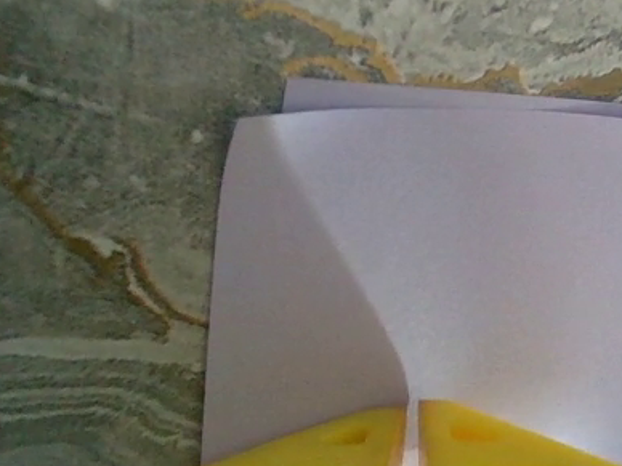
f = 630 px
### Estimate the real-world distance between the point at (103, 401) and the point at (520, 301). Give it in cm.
The distance from the point at (103, 401) to the point at (520, 301) is 5.4 centimetres.

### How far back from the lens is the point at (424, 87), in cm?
The point at (424, 87) lies at roughly 6.5 centimetres from the camera.

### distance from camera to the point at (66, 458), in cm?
The estimated depth of the point at (66, 458) from the camera is 7.0 centimetres.

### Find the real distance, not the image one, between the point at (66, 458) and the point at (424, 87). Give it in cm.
Measured point to point, the point at (66, 458) and the point at (424, 87) are 5.4 centimetres apart.

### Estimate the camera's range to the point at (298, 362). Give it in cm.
The point at (298, 362) lies at roughly 7.6 centimetres from the camera.

